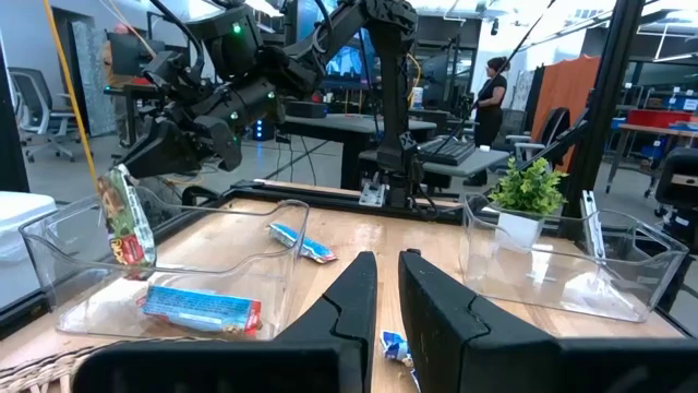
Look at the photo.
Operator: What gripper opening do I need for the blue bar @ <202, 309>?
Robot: 3.9 cm
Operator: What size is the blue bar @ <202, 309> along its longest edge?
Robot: I'd put the blue bar @ <202, 309> at 11.4 cm.
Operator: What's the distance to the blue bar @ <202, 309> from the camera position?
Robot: That's 36.0 cm.
